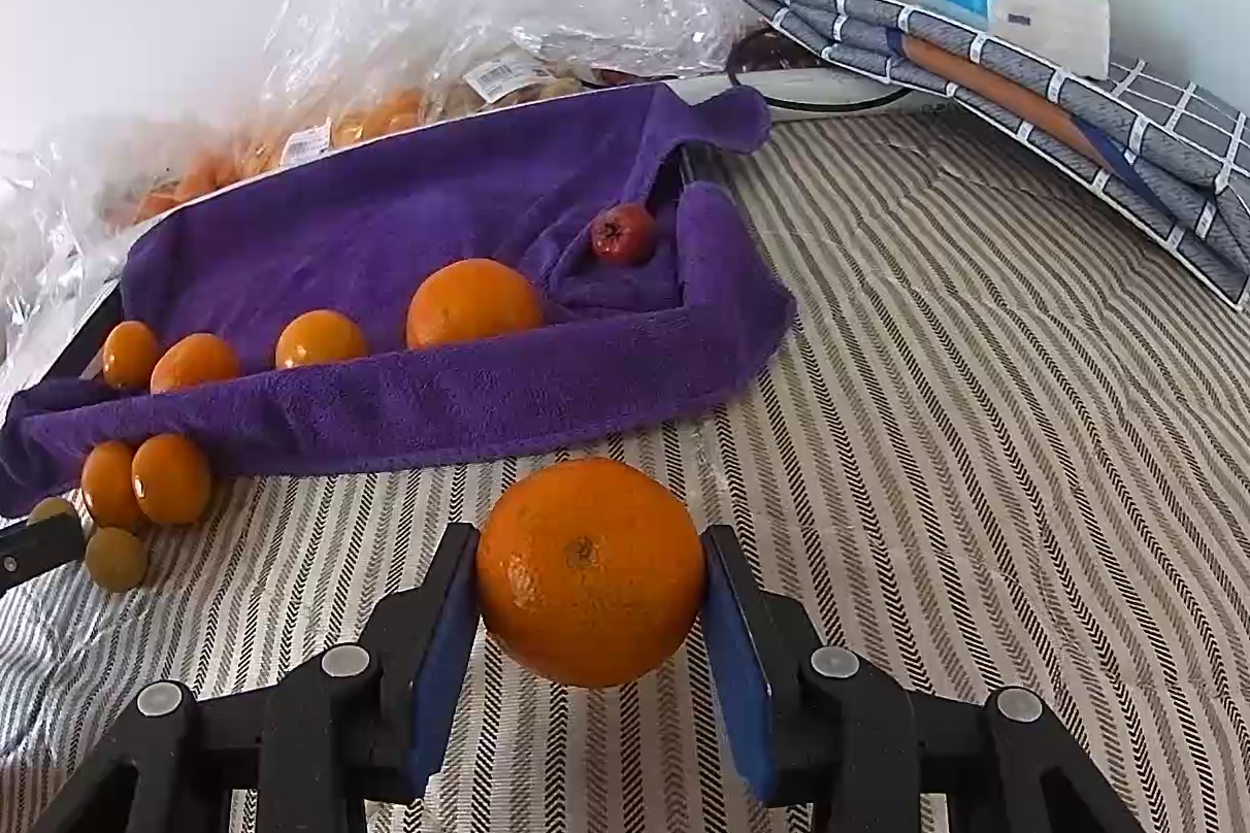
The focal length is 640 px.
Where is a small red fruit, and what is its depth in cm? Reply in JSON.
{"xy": [626, 233], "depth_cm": 22.3}
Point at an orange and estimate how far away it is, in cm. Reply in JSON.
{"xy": [591, 554], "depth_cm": 10.0}
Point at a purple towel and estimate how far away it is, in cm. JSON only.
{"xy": [643, 344], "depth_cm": 16.5}
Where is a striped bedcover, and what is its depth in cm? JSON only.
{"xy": [1010, 452], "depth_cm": 14.9}
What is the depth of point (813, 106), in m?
0.290
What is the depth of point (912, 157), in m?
0.283
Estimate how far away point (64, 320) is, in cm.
35.2
